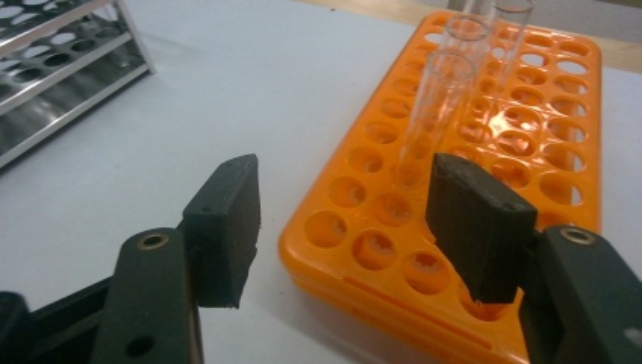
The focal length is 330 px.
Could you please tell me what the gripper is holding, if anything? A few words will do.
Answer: Nothing; its jaws are open.
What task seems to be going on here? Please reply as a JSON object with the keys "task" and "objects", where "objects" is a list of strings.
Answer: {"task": "possibly picking up or placing test tubes in a rack", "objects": ["clear test tubes", "orange rack", "metal rack"]}
What's the distance to the orange plastic tube rack seen at (530, 188) from the camera position (m)? Digits only.
Answer: 0.155
What distance is the spot at (400, 141) from the camera at (m)? Digits only.
Answer: 0.176
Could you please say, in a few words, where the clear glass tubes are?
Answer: Standing in the orange rack's holes.
